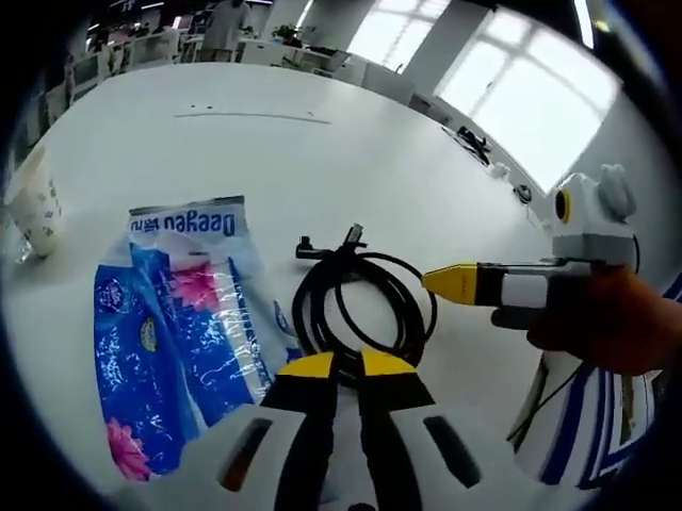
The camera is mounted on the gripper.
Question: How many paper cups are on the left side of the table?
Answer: One

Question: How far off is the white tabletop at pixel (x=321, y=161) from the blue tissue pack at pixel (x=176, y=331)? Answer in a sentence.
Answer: The actual distance between the blue tissue pack at pixel (x=176, y=331) and the white tabletop at pixel (x=321, y=161) is close to 0.259 meters.

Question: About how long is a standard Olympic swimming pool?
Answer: 50 metres

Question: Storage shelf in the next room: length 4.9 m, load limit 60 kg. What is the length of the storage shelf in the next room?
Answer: 4.9 m

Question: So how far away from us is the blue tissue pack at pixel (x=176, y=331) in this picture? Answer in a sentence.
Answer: The picture puts the blue tissue pack at pixel (x=176, y=331) at a depth of 0.081 meters.

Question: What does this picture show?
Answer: A gripper with yellow-tipped jaws reaches toward a coiled black cable beside a blue-and-white pack on a white table, with a second gripper held at the right and an office behind.

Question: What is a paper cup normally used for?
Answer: Holding drinks

